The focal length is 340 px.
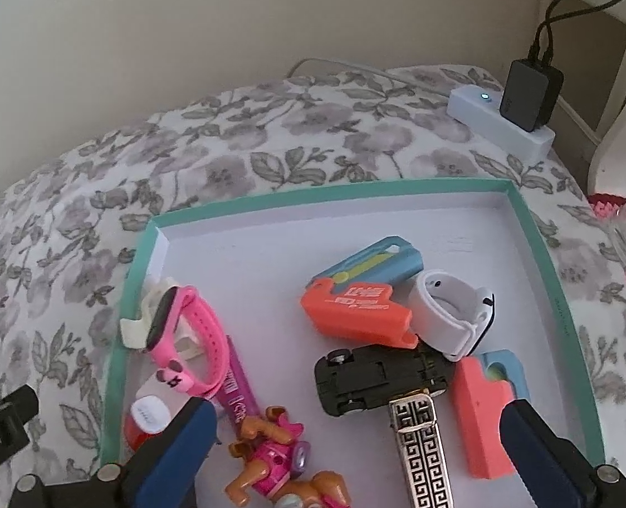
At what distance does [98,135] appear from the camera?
1.624ft

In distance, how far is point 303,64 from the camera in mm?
451

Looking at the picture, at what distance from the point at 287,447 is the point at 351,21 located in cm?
49.8

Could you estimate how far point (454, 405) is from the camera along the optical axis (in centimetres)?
16.4

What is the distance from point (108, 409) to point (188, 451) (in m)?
0.145

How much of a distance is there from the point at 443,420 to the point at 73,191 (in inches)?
20.09

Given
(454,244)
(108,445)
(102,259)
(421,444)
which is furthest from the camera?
(102,259)

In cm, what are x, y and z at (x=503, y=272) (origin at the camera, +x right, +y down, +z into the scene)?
(13.4, 1.1, 21.7)

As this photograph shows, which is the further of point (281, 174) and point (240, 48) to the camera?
point (240, 48)

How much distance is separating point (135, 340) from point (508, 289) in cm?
25.7

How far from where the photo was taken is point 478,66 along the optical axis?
439 mm

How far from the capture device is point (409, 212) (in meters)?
0.259

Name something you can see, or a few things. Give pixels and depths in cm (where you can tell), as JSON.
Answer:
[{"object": "pink toy dog", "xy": [294, 481]}, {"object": "pink watch", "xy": [182, 336], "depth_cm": 19.8}, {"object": "white band", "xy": [453, 314]}, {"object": "shallow teal-rimmed tray", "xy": [328, 193], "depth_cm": 25.3}, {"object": "black toy car", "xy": [383, 375], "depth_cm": 16.7}, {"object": "black-and-gold patterned bar", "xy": [425, 470], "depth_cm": 13.2}]

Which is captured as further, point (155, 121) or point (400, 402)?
point (155, 121)

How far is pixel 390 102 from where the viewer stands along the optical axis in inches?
14.49

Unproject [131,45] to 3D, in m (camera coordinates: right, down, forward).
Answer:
(-0.282, -0.323, 0.395)

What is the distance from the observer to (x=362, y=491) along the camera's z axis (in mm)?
152

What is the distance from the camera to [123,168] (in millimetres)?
384
